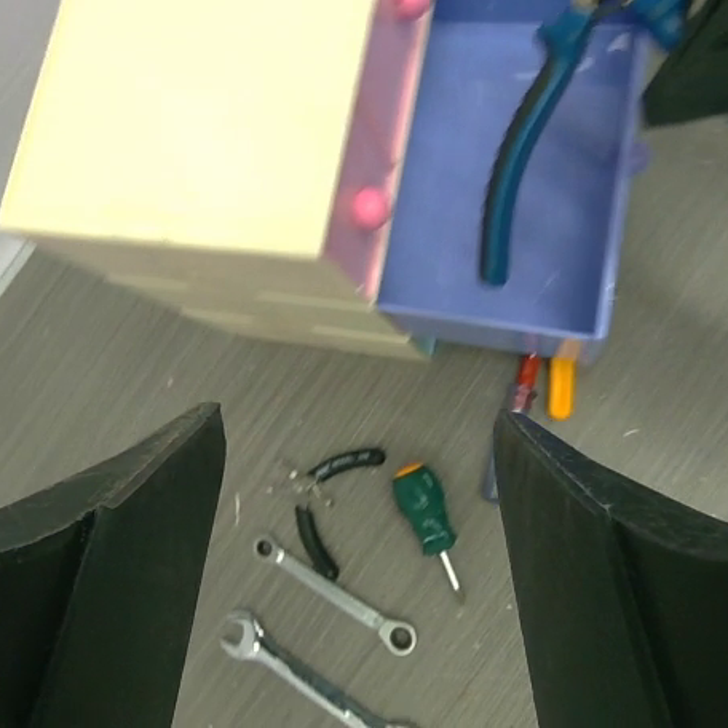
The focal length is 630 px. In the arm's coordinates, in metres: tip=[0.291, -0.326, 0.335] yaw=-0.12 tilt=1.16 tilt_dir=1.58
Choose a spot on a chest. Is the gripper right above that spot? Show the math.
Chest: at (198, 106)
Where the gripper would land: (483, 483)
Offset right in the picture ~ -0.096 m
Offset up in the picture ~ 0.153 m
Picture right, in the arm's axes = (cos(yaw), sin(yaw)) = (cos(-0.12), sin(-0.12)) = (0.993, -0.120)
Picture up, in the arm's axes = (-sin(yaw), cos(yaw)) = (0.120, 0.993)
Move = offset right * picture right + offset up * picture up = -0.096 * (0.993, -0.120) + 0.153 * (0.120, 0.993) = (-0.077, 0.163) m
Goal = tip + move = (0.291, -0.326) + (-0.077, 0.163) = (0.214, -0.163) m
Distance to move = sqrt((-0.077)**2 + 0.163**2) = 0.180 m
Lined up (within 0.02 m)? 0.180 >= 0.02, so no
